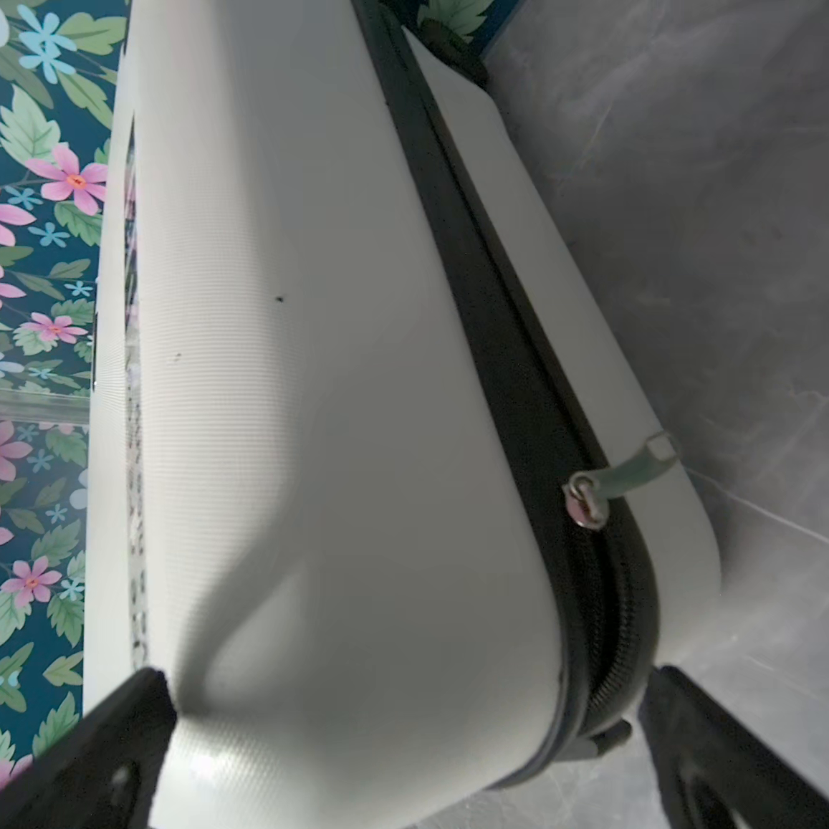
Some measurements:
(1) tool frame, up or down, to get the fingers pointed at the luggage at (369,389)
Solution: up
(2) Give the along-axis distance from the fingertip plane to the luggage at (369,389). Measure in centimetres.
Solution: 4.2
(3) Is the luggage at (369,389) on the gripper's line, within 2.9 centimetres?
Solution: no
